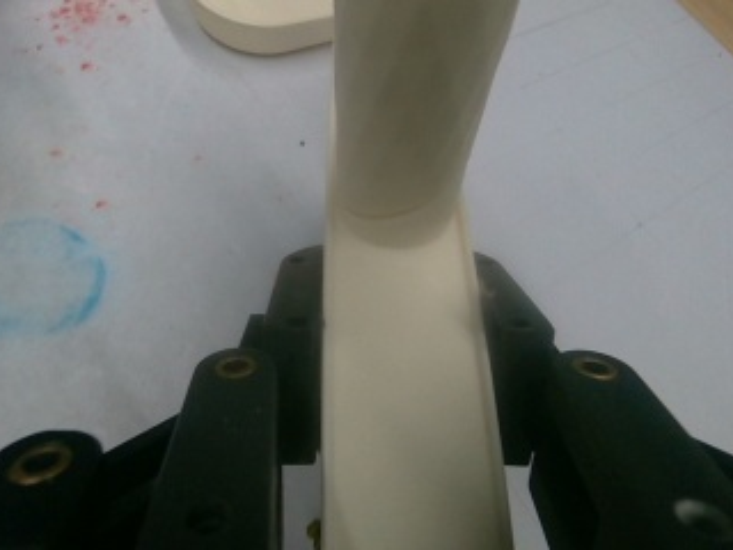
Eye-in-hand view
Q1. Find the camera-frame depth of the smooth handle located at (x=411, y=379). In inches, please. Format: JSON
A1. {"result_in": 3.2}

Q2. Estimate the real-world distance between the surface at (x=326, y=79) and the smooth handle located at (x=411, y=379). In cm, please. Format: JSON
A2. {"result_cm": 18.9}

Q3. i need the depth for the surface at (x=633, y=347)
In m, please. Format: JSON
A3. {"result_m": 0.212}

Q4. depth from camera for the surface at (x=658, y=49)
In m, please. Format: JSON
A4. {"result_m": 0.300}

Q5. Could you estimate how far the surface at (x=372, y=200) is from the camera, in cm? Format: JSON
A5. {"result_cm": 9.5}

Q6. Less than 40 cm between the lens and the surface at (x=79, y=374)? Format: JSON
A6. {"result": true}

